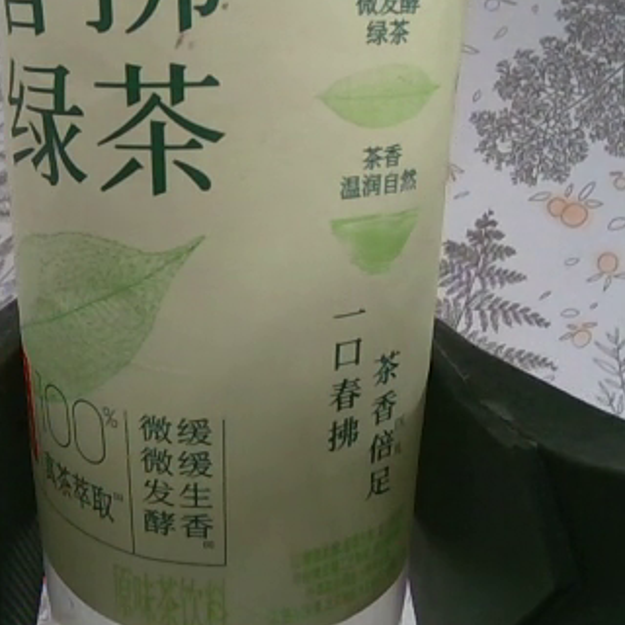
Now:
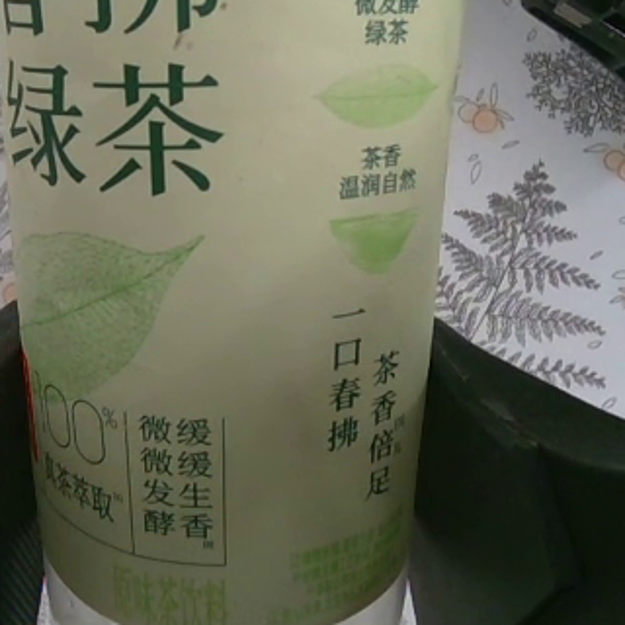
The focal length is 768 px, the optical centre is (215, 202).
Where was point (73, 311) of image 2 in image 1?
moved
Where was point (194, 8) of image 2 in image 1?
moved
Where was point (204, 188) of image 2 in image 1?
moved
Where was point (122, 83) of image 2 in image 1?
moved
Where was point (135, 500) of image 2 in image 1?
moved
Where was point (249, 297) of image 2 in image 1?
moved
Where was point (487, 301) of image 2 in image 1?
hidden
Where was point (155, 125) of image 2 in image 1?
moved
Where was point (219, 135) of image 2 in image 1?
moved
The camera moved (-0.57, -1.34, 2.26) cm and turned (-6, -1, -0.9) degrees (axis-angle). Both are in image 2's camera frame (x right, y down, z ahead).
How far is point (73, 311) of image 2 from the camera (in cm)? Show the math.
Match in image 1: it moved, so can't triangulate
Depth ≈ 8.5 cm
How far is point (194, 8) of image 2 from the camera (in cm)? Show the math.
Match in image 1: it moved, so can't triangulate
Depth ≈ 7.1 cm
